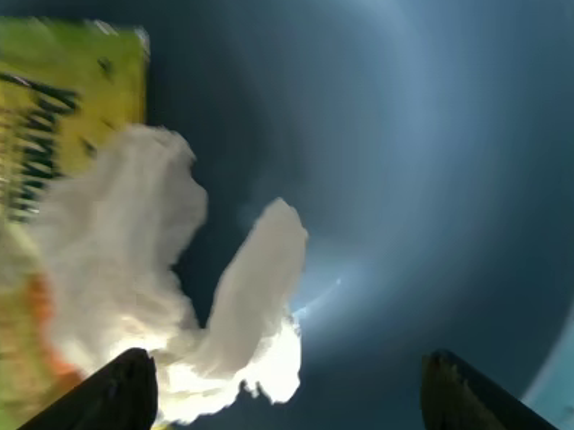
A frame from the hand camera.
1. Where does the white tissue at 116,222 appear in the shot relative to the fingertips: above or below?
Above
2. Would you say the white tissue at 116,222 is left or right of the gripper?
Left
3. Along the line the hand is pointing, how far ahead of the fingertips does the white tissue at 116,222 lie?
About 37 mm
